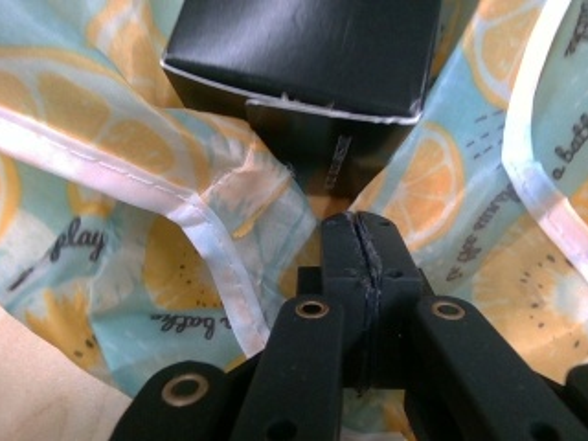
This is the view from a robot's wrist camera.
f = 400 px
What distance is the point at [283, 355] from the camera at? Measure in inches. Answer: Around 2.4 inches.
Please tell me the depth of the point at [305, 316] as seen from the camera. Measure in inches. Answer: That's 2.7 inches.
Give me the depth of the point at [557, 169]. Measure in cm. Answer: Close to 9.8 centimeters.
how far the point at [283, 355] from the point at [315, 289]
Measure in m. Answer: About 0.029 meters apart.
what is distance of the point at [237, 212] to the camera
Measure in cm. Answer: I'd estimate 9.2 centimeters.
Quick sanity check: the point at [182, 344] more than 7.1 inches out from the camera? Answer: Nope
